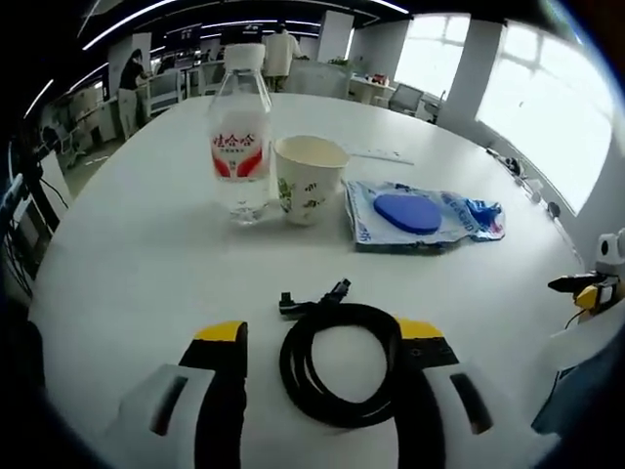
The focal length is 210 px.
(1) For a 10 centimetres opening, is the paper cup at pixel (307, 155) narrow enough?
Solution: yep
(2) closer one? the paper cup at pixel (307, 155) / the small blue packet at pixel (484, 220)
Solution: the paper cup
